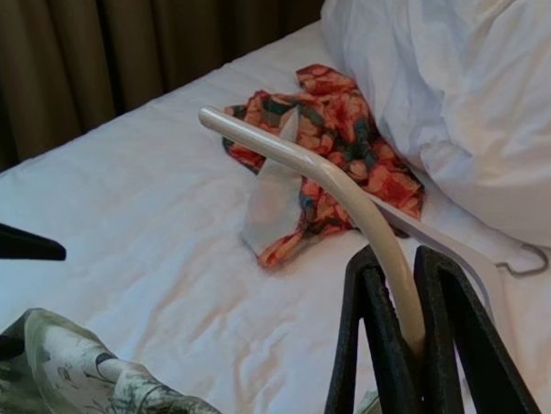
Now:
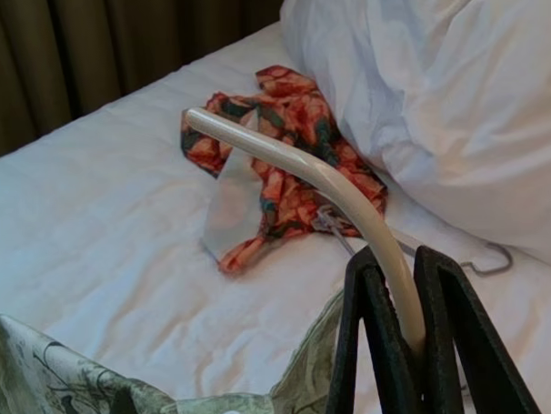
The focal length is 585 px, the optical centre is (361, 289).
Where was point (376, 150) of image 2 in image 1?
[415, 149]
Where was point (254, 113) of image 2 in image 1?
[294, 111]
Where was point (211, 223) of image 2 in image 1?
[251, 218]
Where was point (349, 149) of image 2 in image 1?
[387, 148]
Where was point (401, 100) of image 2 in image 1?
[441, 100]
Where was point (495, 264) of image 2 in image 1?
[531, 265]
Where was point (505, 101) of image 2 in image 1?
[545, 102]
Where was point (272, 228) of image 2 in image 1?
[310, 225]
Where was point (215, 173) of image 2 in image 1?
[256, 169]
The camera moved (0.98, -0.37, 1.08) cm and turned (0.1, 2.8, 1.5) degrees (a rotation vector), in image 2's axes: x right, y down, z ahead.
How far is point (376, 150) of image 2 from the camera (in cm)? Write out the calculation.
Match in image 1: (415, 149)
Lens distortion: small
With the camera's turn undone = (415, 149) rotated by (-0.1, -2.8, -1.5) degrees = (383, 150)
Parallax in x = 383 - 376 = 7 px, too small to triangulate
Estimated depth ~ 88.3 cm
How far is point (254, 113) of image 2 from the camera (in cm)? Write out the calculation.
Match in image 1: (294, 111)
Lens distortion: small
With the camera's turn undone = (294, 111) rotated by (-0.1, -2.8, -1.5) degrees = (260, 113)
Parallax in x = 260 - 254 = 6 px, too small to triangulate
Estimated depth ~ 94.0 cm
